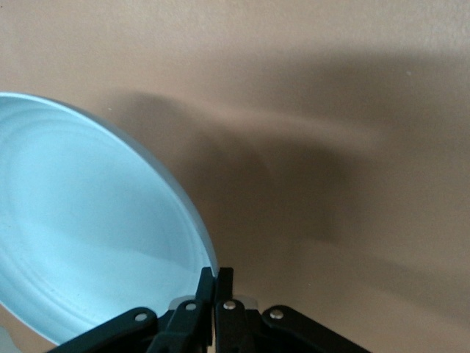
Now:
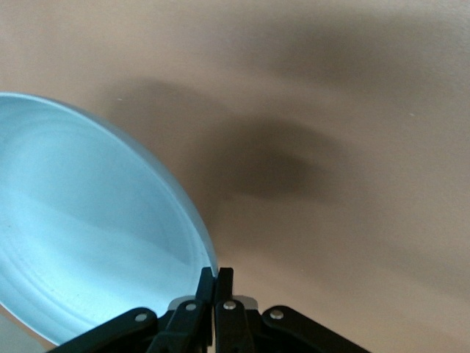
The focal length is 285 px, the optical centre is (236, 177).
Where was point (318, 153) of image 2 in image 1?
[308, 137]
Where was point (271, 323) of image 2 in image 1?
on the gripper
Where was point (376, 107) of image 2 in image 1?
[365, 71]
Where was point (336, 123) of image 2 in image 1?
[323, 98]
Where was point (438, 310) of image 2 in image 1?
out of view
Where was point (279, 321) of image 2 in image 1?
on the gripper
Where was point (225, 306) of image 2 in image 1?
on the gripper
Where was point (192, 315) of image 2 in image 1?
on the gripper
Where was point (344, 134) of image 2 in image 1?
[333, 110]
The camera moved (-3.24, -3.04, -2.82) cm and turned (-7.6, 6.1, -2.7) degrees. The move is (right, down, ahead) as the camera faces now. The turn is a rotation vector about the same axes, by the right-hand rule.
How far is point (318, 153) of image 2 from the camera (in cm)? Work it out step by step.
In image 1: (308, 137)
Lens distortion: small
Without the rotation = (308, 137) rotated by (7.6, -6.1, 2.7) degrees = (281, 102)
Shift in y = 102 - 153 = -51 px
Pixels from centre = 102 - 177 = -75 px
Depth = (focal length * move down - pixels from centre * move ahead) / shift = (285 * (-3.04) - (-75) * (-2.82)) / (-51) = (-866.4 - 211.5) / (-51) = -1077.9 / (-51) = 21.1 cm
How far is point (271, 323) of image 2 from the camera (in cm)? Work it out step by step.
In image 1: it moves with the camera, so can't triangulate
Depth by eye: about 10.4 cm
